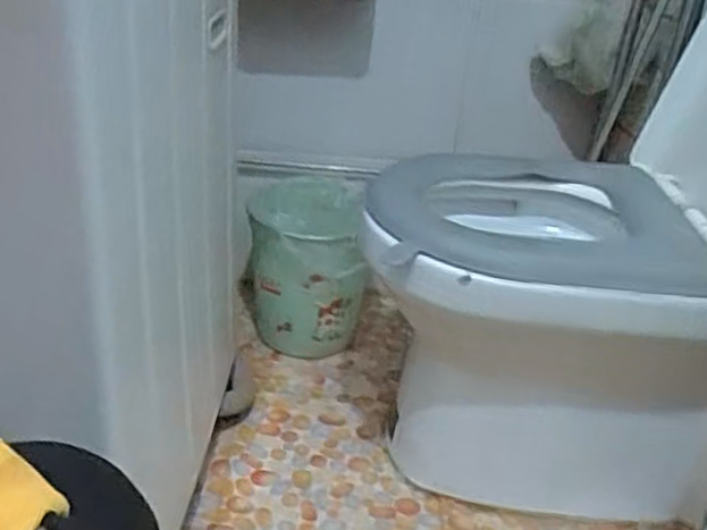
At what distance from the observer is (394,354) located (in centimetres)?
140.4

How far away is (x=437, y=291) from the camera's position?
938mm

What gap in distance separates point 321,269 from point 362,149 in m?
0.31

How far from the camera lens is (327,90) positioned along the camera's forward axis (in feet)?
4.43

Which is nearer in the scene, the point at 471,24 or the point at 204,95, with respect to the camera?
the point at 204,95

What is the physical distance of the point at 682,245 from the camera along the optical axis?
98.7cm

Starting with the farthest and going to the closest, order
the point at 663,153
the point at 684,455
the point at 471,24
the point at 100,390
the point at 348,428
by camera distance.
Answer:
1. the point at 663,153
2. the point at 471,24
3. the point at 348,428
4. the point at 684,455
5. the point at 100,390

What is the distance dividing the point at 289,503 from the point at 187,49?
605 millimetres

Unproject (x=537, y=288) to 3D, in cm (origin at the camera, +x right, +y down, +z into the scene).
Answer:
(20.1, 2.6, 89.7)

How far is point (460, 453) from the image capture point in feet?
3.61

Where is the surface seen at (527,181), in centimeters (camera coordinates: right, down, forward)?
(24.0, -11.7, 113.4)

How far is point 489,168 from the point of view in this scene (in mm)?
1126

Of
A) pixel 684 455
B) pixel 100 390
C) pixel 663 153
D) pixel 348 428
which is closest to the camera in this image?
pixel 100 390

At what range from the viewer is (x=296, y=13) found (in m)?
1.19

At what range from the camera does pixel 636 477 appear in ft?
3.53

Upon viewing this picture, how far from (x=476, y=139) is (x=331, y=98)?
263 mm

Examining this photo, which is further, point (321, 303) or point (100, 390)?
point (321, 303)

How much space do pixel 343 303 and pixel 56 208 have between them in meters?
0.75

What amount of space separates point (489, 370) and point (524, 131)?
0.53m

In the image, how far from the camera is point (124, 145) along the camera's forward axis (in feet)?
2.06

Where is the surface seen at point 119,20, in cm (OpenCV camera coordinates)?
(-17.4, -18.2, 59.3)

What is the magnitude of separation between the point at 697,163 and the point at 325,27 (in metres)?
0.76

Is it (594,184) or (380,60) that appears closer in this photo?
(594,184)
